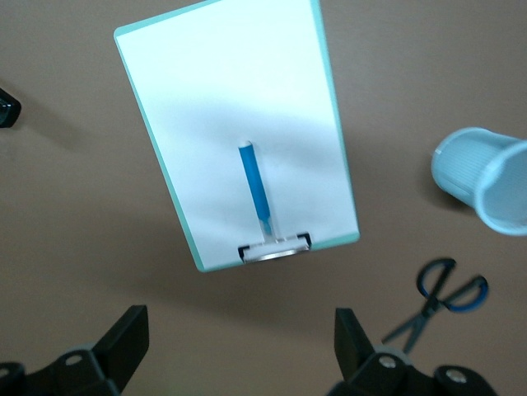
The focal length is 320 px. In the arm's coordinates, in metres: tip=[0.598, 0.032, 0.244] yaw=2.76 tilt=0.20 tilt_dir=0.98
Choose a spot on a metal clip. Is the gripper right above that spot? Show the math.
Metal clip: pixel (276, 247)
Spot straight below the gripper: (262, 190)
Gap right in the image ≈ 0.017 m
Gap up in the image ≈ -0.080 m
Image right, in the arm's axes = (cos(yaw), sin(yaw)) = (cos(2.76), sin(2.76)) = (-0.928, 0.372)
Image up, in the arm's axes = (-sin(yaw), cos(yaw)) = (-0.372, -0.928)
Move = gap right · image right + gap up · image up = 0.017 · (-0.928, 0.372) + (-0.080) · (-0.372, -0.928) = (0.014, 0.081) m
New position = tip + move = (0.598, 0.032) + (0.014, 0.081) = (0.612, 0.113) m
Distance to move = √(0.014² + 0.081²) = 0.082 m
Lined up (within 0.02 m)? 0.082 ≥ 0.02, so no
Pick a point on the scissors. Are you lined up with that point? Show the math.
Scissors: pixel (430, 308)
Spot straight below the gripper: (262, 190)
Gap right in the image ≈ 0.231 m
Gap up in the image ≈ -0.170 m
Image right, in the arm's axes = (cos(yaw), sin(yaw)) = (cos(2.76), sin(2.76)) = (-0.928, 0.372)
Image up, in the arm's axes = (-sin(yaw), cos(yaw)) = (-0.372, -0.928)
Move = gap right · image right + gap up · image up = 0.231 · (-0.928, 0.372) + (-0.170) · (-0.372, -0.928) = (-0.151, 0.244) m
New position = tip + move = (0.598, 0.032) + (-0.151, 0.244) = (0.447, 0.276) m
Distance to move = √((-0.151)² + 0.244²) = 0.287 m
Lined up (within 0.02 m)? 0.287 ≥ 0.02, so no
